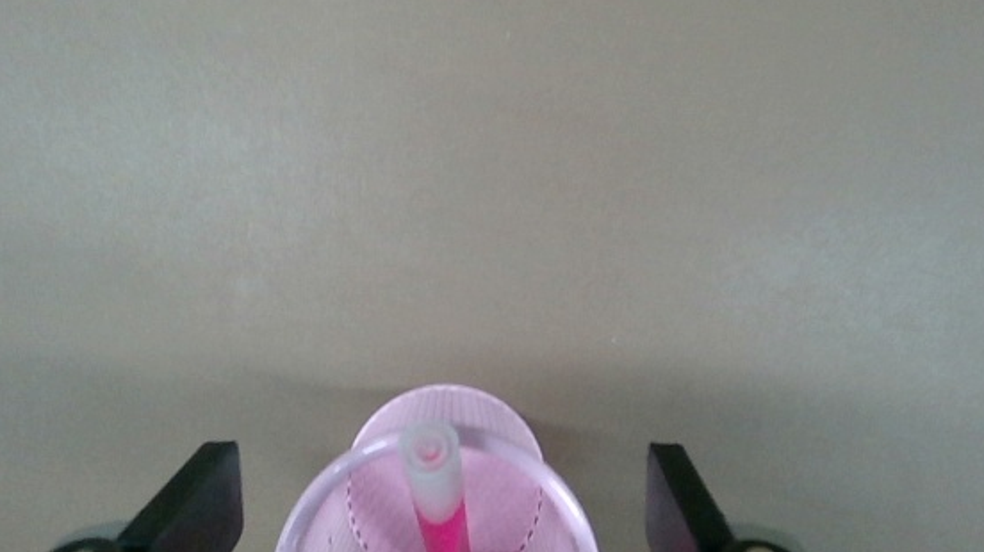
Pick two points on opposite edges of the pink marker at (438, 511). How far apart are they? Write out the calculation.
Actual size ≈ 1.3 cm
Endpoints: (418, 516), (465, 505)
Size in pixels = √((465 − 418)² + (516 − 505)²) = 48 px
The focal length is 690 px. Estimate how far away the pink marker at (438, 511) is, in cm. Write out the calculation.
Depth = focal length × actual size / size in pixels = 690 × 1.3 / 48 = 18.7 cm
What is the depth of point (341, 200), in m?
0.291
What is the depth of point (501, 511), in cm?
27.0
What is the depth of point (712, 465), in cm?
28.8
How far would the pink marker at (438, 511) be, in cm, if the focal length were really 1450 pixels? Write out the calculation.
Depth = focal length × actual size / size in pixels = 1450 × 1.3 / 48 = 39.3 cm
